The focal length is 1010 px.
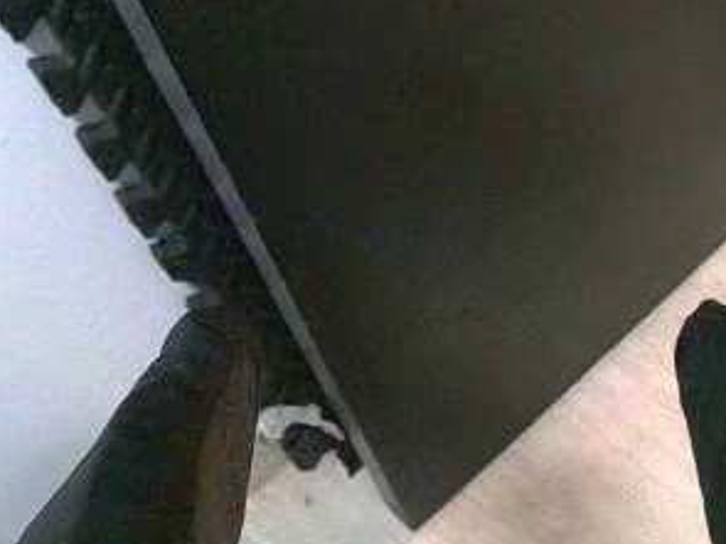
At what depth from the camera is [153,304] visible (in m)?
0.69

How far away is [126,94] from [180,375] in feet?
1.55

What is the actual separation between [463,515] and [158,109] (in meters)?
0.45

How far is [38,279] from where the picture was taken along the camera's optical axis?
61.2cm

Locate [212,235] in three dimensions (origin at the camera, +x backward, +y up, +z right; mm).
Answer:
(-633, 24, -94)

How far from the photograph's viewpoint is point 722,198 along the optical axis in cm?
85.5

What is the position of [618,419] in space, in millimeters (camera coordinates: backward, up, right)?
(-856, -123, 214)

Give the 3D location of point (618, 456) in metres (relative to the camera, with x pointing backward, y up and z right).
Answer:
(-0.839, -0.150, 0.209)

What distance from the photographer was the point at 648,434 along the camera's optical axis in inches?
33.22

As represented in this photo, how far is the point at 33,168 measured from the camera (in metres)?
0.56

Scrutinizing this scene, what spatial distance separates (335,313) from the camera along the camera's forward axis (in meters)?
0.58

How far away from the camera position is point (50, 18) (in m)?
0.49

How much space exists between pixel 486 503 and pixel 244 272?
30.9cm

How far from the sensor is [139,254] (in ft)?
2.15

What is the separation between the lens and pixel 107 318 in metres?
0.67

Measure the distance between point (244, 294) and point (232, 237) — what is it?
1.98 inches
